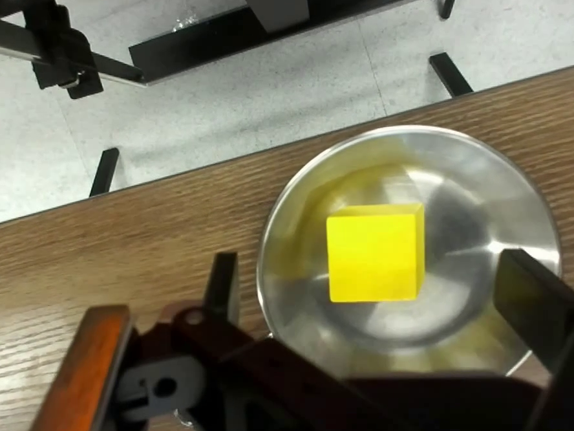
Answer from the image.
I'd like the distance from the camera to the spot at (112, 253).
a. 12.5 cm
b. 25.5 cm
b
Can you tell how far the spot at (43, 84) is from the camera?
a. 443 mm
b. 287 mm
b
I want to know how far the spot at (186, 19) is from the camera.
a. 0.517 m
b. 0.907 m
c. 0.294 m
b
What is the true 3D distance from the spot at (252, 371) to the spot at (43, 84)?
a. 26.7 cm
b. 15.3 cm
a
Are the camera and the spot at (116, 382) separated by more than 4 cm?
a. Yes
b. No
a
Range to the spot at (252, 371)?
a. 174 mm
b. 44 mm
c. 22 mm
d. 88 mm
d
